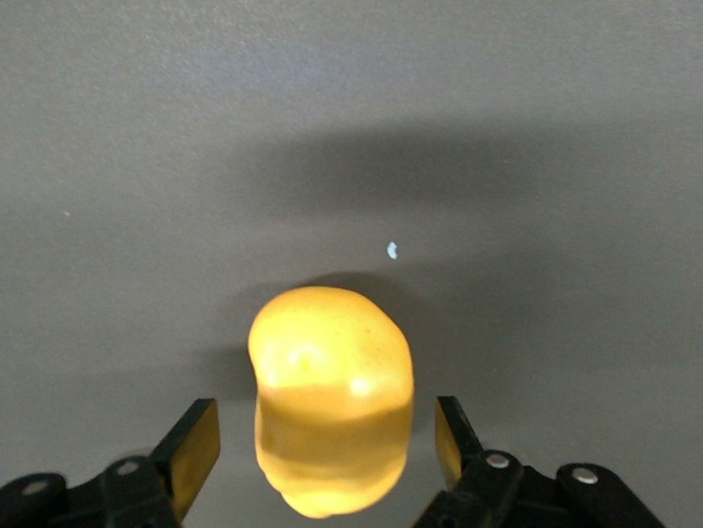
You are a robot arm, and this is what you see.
how much sideways and how much vertical for the gripper to target the potato at (x=330, y=386)
(Unit: centimeters) -> right by 0.2 centimeters, then up by 2.7 centimeters
